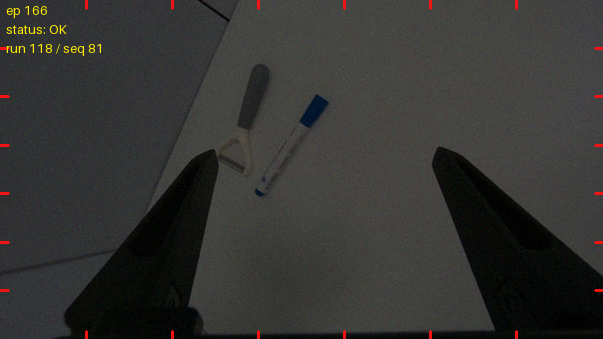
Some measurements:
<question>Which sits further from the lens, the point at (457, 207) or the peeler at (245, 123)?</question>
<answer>The peeler at (245, 123) is further.</answer>
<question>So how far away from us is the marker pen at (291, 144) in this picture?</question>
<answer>About 37.1 cm from the camera.</answer>
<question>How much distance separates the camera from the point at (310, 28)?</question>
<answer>37.8 cm or so.</answer>
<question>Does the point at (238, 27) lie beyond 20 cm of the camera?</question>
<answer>yep</answer>
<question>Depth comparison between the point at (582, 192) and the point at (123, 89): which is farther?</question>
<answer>The point at (123, 89).</answer>
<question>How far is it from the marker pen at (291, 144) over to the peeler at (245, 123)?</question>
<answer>Just about 7.8 cm.</answer>
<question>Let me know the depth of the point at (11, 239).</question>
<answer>About 36.8 cm from the camera.</answer>
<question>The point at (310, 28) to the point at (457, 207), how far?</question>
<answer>Around 33.4 cm.</answer>
